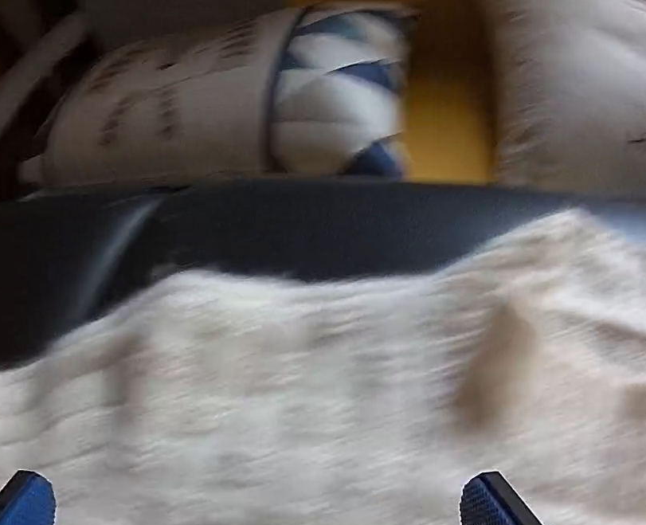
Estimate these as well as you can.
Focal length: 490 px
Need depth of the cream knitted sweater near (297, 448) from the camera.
152 mm
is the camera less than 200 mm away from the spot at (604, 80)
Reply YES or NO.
NO
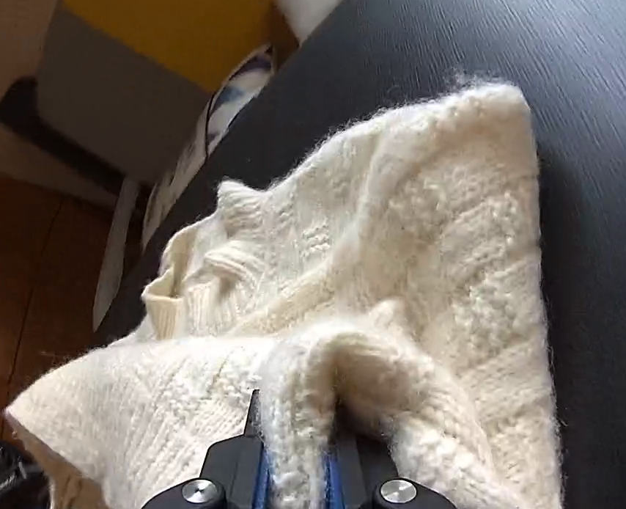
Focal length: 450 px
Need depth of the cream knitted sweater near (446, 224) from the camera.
121 mm
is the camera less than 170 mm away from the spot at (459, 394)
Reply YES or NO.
YES
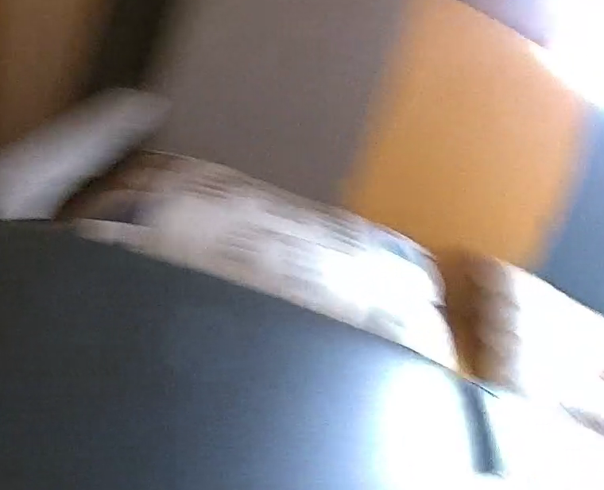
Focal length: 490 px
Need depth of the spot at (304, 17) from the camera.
740 mm
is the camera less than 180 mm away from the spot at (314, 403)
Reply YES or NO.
NO
